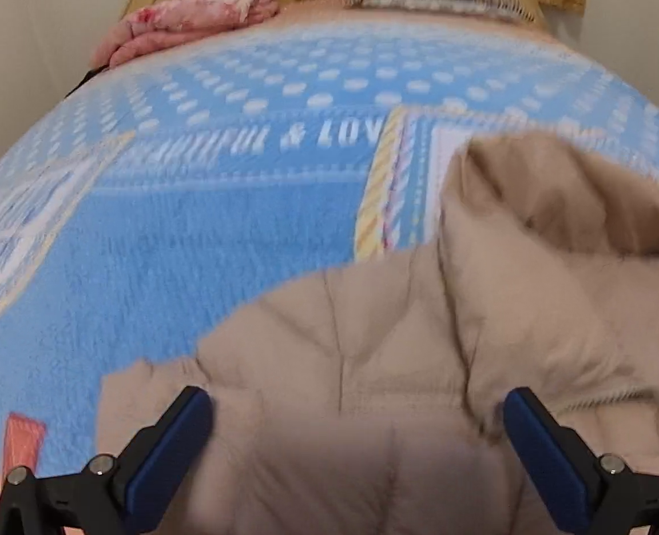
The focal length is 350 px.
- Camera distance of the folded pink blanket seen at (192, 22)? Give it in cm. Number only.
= 72.8
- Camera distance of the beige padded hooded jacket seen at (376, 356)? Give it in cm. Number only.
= 12.8
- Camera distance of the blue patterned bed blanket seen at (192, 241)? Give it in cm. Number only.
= 21.3
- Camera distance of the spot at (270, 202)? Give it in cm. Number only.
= 23.3
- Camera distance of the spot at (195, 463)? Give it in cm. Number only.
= 9.5
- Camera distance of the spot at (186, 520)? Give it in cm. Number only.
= 8.2
